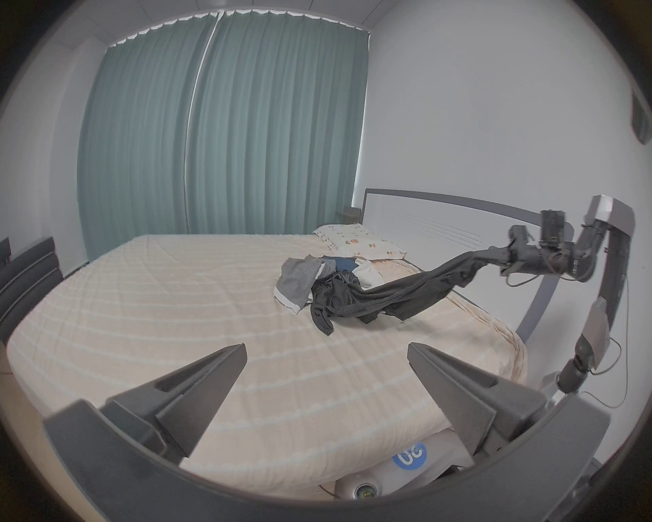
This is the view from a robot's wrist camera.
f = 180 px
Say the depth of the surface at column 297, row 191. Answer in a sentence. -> The distance from the camera to the surface at column 297, row 191 is 168 centimeters.
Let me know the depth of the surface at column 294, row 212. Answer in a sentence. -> From where the picture was taken, the surface at column 294, row 212 is about 175 centimeters away.
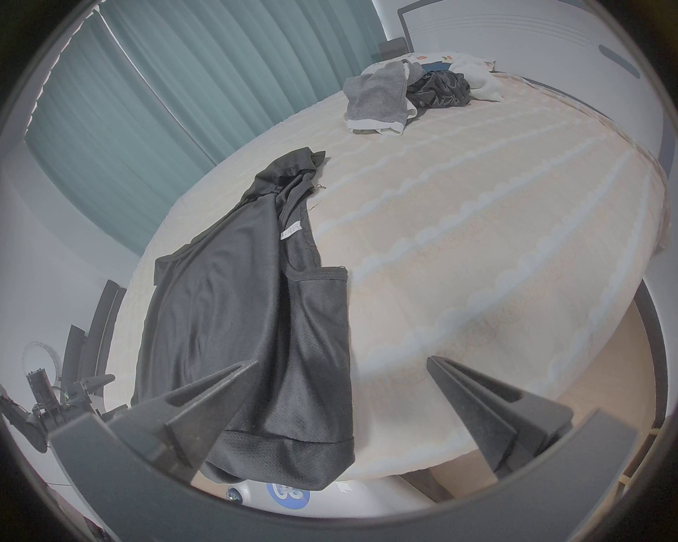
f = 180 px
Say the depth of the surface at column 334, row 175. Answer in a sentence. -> The distance from the camera to the surface at column 334, row 175 is 27 centimeters.
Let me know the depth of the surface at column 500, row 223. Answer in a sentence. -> From where the picture was taken, the surface at column 500, row 223 is about 13 centimeters away.
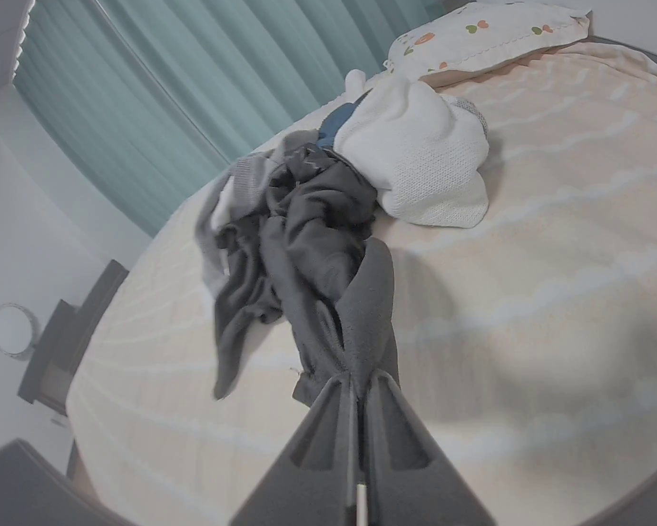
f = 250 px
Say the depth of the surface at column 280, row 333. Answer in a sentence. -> The distance from the camera to the surface at column 280, row 333 is 25 centimeters.
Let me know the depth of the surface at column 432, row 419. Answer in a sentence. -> From where the picture was taken, the surface at column 432, row 419 is about 12 centimeters away.
